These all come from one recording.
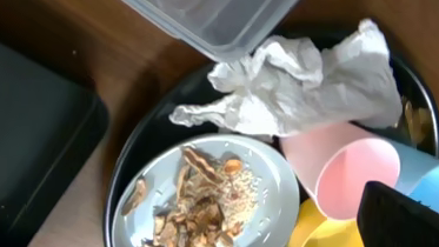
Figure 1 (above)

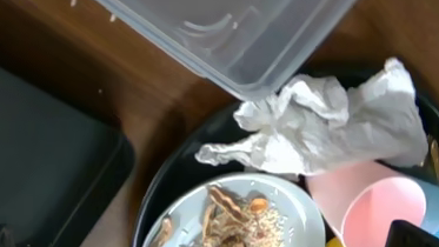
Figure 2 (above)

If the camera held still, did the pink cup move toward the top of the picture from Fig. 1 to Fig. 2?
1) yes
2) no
2
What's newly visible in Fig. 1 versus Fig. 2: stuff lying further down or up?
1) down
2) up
1
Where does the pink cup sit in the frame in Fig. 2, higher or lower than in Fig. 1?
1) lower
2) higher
1
